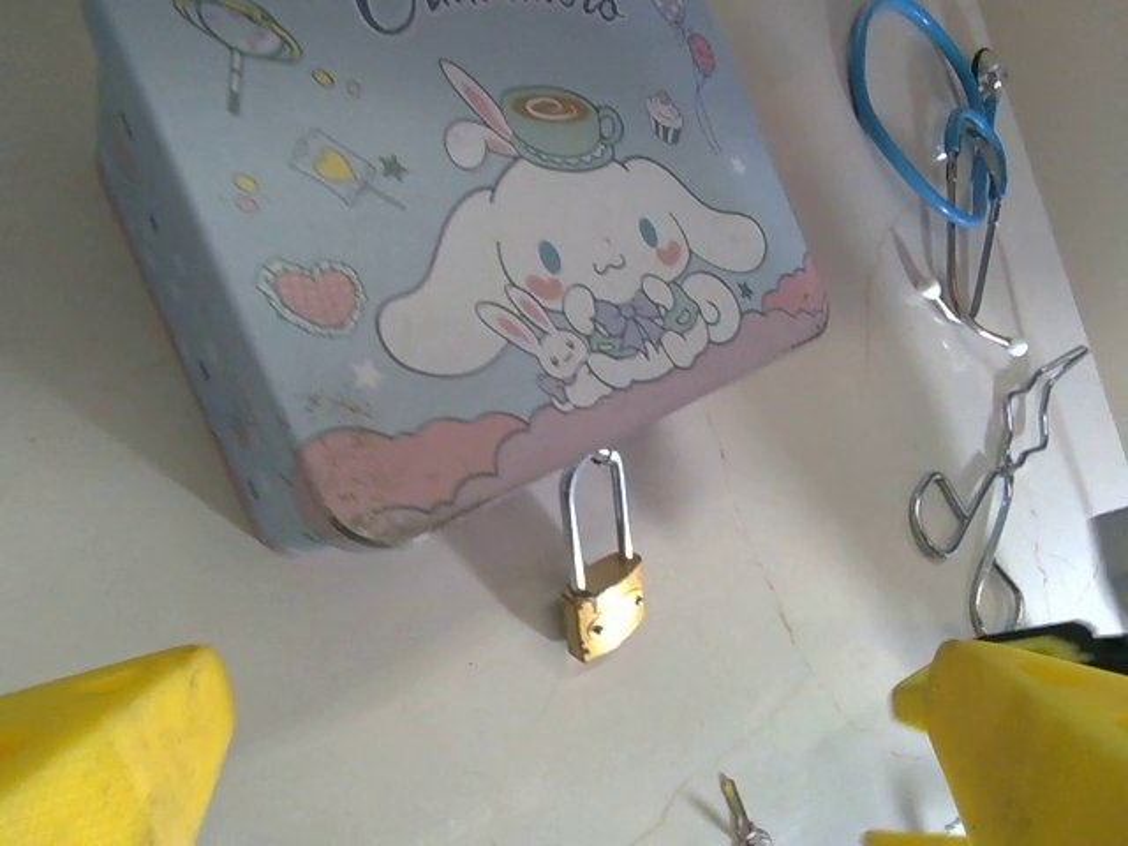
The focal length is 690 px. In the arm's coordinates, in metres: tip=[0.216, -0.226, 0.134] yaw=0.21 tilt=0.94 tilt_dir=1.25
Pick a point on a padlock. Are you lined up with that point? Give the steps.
Padlock: pixel (600, 608)
Going straight down, the gripper lands at: (332, 658)
Error right in the picture ≈ 0.076 m
Error up in the picture ≈ 0.015 m
Picture right, in the arm's axes = (cos(yaw), sin(yaw)) = (cos(0.21), sin(0.21)) = (0.978, 0.208)
Picture up, in the arm's axes = (-sin(yaw), cos(yaw)) = (-0.208, 0.978)
Move = error right × picture right + error up × picture up = 0.076 × (0.978, 0.208) + 0.015 × (-0.208, 0.978) = (0.071, 0.030) m
Target = tip + move = (0.216, -0.226) + (0.071, 0.030) = (0.287, -0.196) m
Length of the move = √(0.071² + 0.030²) = 0.077 m
Lined up (within 0.02 m)? 0.077 ≥ 0.02, so no
